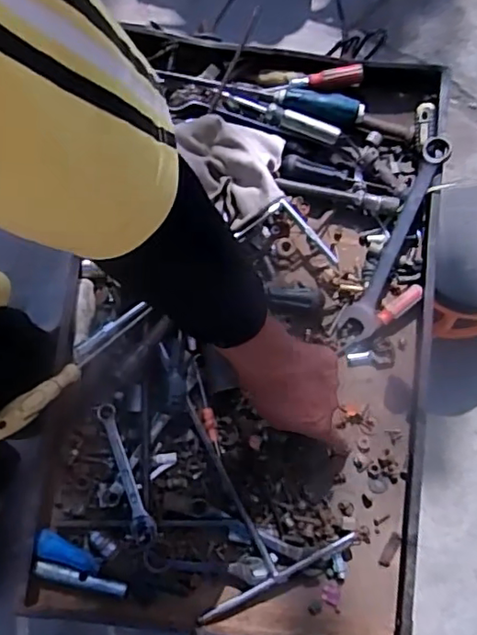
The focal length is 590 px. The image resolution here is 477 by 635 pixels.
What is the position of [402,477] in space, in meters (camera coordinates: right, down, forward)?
(0.174, 0.170, 0.633)

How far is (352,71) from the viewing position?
0.660 metres

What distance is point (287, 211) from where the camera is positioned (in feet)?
2.194

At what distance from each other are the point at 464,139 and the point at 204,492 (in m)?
1.110

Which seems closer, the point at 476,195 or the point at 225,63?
the point at 225,63

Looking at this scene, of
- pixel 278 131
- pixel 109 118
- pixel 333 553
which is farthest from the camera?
pixel 278 131

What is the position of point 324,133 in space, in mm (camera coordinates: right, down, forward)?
(96, -204, 657)

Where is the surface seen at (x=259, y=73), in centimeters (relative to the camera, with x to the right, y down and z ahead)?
(2.5, -28.7, 69.0)

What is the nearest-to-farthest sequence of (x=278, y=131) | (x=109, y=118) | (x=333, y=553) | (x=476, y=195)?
(x=109, y=118)
(x=333, y=553)
(x=278, y=131)
(x=476, y=195)

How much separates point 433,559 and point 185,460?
79.7cm

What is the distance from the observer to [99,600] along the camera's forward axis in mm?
601

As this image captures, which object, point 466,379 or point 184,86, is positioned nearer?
point 184,86

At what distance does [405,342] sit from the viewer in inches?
26.30

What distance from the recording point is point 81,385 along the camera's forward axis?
63.6cm

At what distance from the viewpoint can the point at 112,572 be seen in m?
0.602

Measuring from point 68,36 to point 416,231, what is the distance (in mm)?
532

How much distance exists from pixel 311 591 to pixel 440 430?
2.273 ft

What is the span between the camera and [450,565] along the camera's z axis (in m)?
1.202

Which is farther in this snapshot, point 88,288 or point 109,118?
point 88,288

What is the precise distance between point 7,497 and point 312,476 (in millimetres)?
747

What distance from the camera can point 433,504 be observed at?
1.216 m

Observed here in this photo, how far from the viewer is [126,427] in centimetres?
62.0

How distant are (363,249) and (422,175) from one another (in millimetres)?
102
